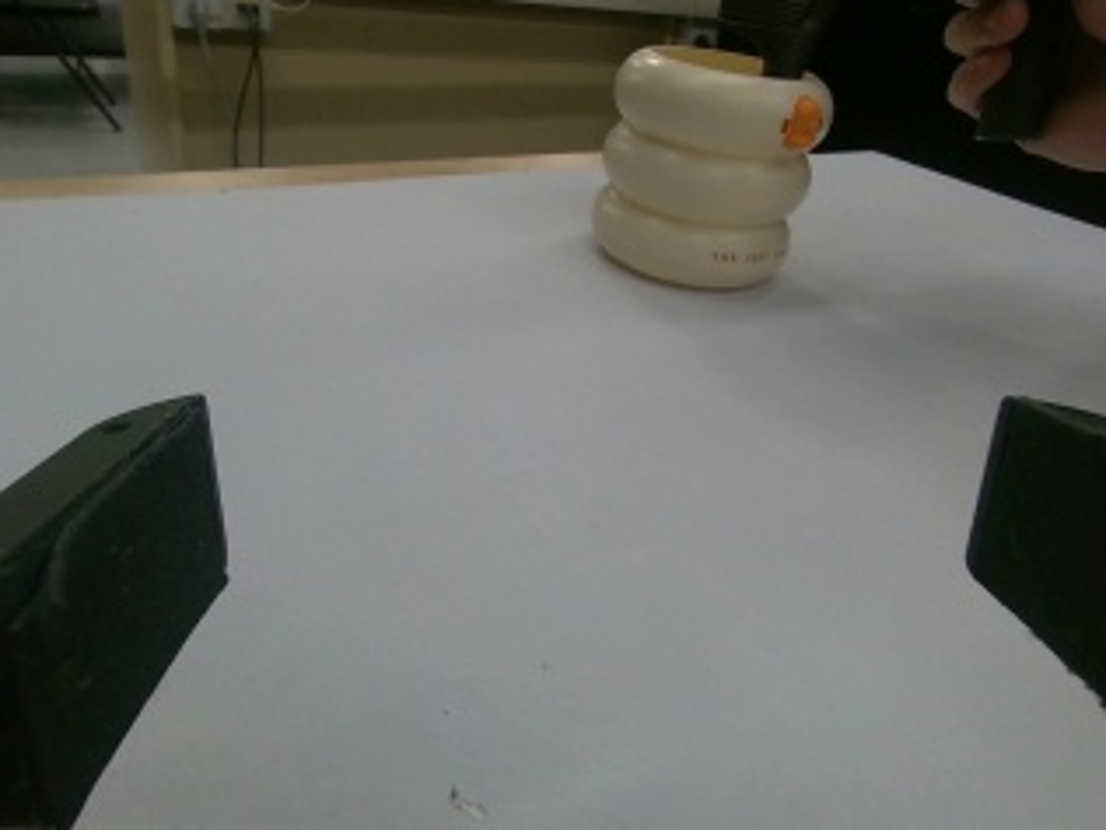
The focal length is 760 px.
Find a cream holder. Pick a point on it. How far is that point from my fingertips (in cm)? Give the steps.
Where the fingertips would meet: pixel (579, 460), depth ≈ 11.4 cm
Cream holder: pixel (719, 134), depth ≈ 33.4 cm
Forward = object depth − fingertip depth = 33.4 − 11.4 = 22.0 cm
Right of the fingertips ≈ 8.1 cm
Down from the fingertips ≈ -12.9 cm
Distance = √(forward² + right² + down²) = √(22.0² + 8.1² + (-12.9)²) = 26.8 cm
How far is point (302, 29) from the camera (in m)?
1.432
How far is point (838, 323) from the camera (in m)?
0.366
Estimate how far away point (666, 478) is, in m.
0.244
